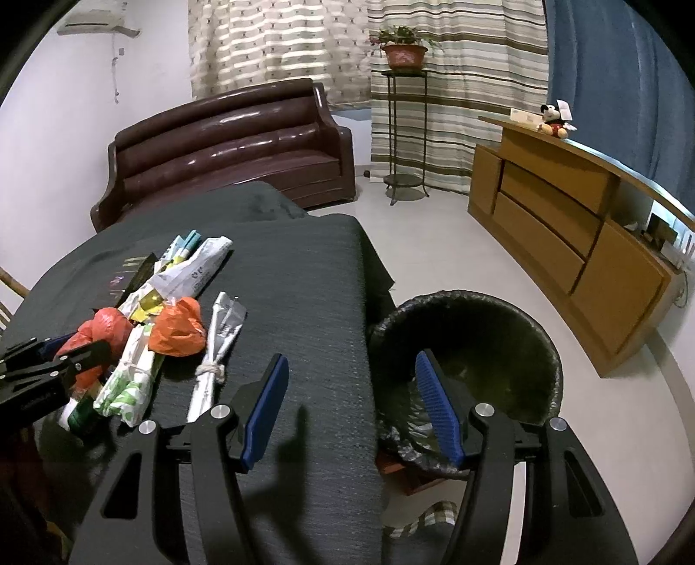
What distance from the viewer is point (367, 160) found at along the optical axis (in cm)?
216.4

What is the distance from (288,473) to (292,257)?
18.8cm

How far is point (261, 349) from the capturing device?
0.540ft

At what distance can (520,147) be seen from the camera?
890mm

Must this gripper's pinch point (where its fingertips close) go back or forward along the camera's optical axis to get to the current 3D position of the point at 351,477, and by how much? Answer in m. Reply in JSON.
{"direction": "back", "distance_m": 0.026}

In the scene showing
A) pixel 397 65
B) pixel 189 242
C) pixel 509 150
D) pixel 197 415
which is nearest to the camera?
pixel 197 415

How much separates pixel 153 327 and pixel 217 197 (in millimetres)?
424

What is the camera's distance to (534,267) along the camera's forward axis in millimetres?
1044

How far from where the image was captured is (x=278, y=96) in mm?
1627

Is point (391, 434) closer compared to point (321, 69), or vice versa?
point (391, 434)

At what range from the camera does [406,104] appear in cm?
156.9

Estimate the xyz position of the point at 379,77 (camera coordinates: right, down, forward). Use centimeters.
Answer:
(21.8, -168.4, 158.0)

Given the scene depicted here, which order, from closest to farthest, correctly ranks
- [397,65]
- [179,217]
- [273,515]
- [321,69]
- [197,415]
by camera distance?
[273,515], [197,415], [179,217], [397,65], [321,69]

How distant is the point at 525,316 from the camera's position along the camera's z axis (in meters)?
0.289

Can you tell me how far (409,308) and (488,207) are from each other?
4.366ft

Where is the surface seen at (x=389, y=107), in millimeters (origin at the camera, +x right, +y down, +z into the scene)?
(277, -1354, 1604)

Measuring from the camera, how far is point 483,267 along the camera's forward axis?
46.30 inches

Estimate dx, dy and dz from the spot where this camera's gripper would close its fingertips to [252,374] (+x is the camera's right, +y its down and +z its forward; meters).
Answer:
(-0.061, 0.013, 0.020)

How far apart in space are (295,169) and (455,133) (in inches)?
46.17

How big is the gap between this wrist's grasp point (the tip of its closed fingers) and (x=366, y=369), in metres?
0.027

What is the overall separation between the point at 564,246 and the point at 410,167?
4.543ft

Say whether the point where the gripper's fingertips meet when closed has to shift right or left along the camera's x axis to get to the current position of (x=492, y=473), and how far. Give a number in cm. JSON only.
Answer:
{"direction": "right", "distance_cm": 3.3}

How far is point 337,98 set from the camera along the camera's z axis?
178.0 cm

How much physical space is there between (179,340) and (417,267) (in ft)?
3.808

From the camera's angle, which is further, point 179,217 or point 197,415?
point 179,217

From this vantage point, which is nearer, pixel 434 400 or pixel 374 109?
pixel 434 400

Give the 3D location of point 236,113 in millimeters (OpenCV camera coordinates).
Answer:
(-896, -1392, 1589)
